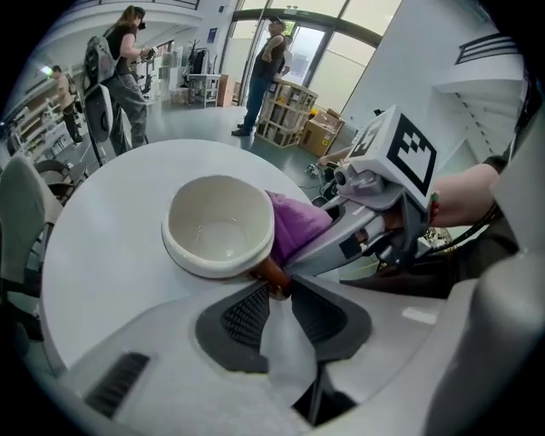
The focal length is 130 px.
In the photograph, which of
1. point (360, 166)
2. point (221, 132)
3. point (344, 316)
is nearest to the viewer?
point (344, 316)

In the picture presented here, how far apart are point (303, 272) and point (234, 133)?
2.319 m

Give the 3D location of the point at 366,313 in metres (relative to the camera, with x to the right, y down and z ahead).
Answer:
(0.043, 0.047, 0.046)

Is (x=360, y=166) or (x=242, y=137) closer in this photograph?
(x=360, y=166)

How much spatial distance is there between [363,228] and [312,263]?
4.9cm

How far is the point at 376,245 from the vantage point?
0.107 meters

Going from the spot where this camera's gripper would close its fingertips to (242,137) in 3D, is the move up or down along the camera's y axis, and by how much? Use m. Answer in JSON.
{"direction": "up", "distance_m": 1.328}

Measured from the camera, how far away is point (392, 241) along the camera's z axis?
0.097 metres

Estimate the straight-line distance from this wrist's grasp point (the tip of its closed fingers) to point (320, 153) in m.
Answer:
2.546

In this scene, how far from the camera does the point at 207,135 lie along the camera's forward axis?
5.181 ft

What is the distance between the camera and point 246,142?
1.798 m

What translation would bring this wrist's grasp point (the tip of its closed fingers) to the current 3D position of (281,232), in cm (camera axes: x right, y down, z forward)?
(-0.4, -3.9, 0.6)

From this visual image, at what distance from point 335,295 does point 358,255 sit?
4.5 centimetres

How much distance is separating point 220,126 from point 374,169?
2.546 metres

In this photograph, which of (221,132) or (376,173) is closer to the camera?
(376,173)

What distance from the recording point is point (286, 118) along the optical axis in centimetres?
173.0

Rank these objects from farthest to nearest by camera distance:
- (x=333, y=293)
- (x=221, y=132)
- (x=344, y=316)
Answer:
(x=221, y=132)
(x=333, y=293)
(x=344, y=316)

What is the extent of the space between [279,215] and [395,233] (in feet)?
0.365

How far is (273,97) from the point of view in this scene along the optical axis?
1540 mm

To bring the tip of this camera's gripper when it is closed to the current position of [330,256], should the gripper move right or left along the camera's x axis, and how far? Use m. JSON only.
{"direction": "right", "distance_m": 0.035}

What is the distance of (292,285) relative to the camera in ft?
0.339

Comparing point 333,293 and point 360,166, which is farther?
point 360,166

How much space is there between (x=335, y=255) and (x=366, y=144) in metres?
0.106

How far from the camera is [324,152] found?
84.70 inches

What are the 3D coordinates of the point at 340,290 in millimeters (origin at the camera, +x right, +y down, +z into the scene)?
(41, 49, 73)

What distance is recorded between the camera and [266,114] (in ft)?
5.781

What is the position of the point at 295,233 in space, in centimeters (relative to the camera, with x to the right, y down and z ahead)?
(1.6, 1.6, 11.6)
